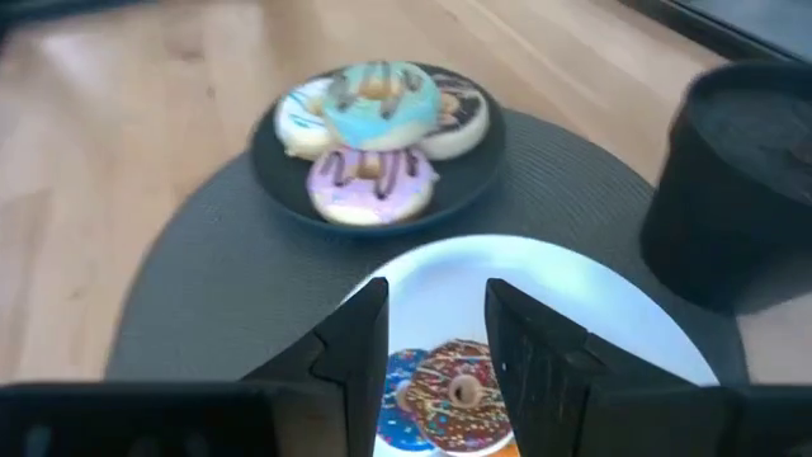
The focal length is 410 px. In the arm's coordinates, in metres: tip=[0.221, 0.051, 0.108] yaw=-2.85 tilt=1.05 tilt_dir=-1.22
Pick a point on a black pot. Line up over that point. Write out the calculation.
Black pot: at (744, 191)
Where the gripper would land: (449, 398)
Error right in the picture ≈ 0.131 m
Error up in the picture ≈ 0.068 m
Picture right, in the arm's axes = (cos(yaw), sin(yaw)) = (cos(-2.85), sin(-2.85)) = (-0.958, -0.287)
Picture up, in the arm's axes = (-sin(yaw), cos(yaw)) = (0.287, -0.958)
Move = error right × picture right + error up × picture up = 0.131 × (-0.958, -0.287) + 0.068 × (0.287, -0.958) = (-0.106, -0.103) m
Goal = tip + move = (0.221, 0.051) + (-0.106, -0.103) = (0.115, -0.052) m
Length of the move = √((-0.106)² + (-0.103)²) = 0.148 m
Lined up already (within 0.02 m)? 0.148 ≥ 0.02, so no
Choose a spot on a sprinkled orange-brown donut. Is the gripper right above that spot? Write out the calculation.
Sprinkled orange-brown donut: at (459, 389)
Where the gripper would land: (449, 398)
Error right in the picture ≈ 0.006 m
Error up in the picture ≈ 0.005 m
Picture right, in the arm's axes = (cos(yaw), sin(yaw)) = (cos(-2.85), sin(-2.85)) = (-0.958, -0.287)
Picture up, in the arm's axes = (-sin(yaw), cos(yaw)) = (0.287, -0.958)
Move = error right × picture right + error up × picture up = 0.006 × (-0.958, -0.287) + 0.005 × (0.287, -0.958) = (-0.004, -0.007) m
Goal = tip + move = (0.221, 0.051) + (-0.004, -0.007) = (0.217, 0.044) m
Length of the move = √((-0.004)² + (-0.007)²) = 0.008 m
Lined up (within 0.02 m)? 0.008 < 0.02, so yes
